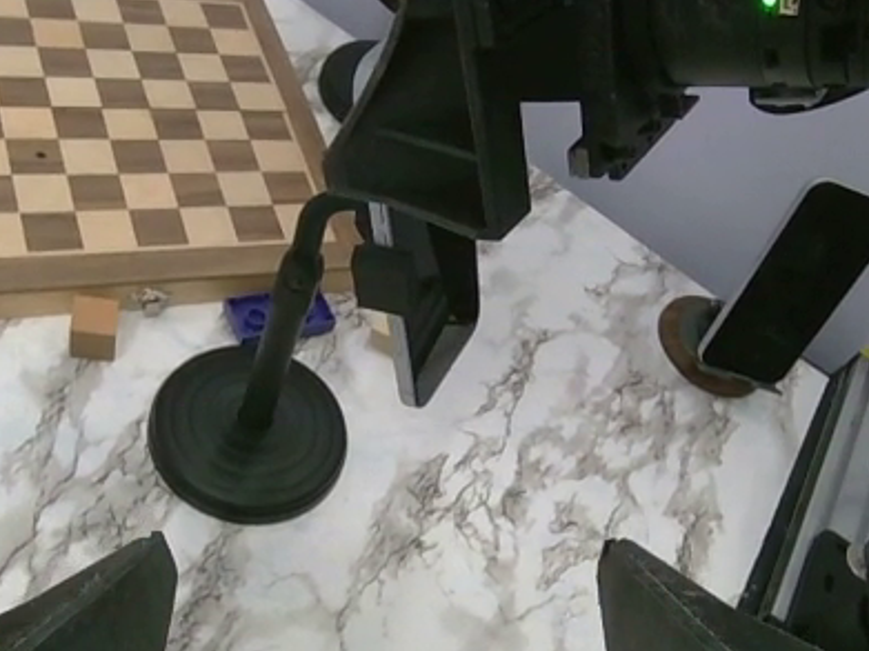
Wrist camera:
Operator: Is the right half of the image free of the black phone?
Robot: no
Operator: Which direction, left or right, would you tug the black phone to get it farther from the middle of the image?
Robot: right
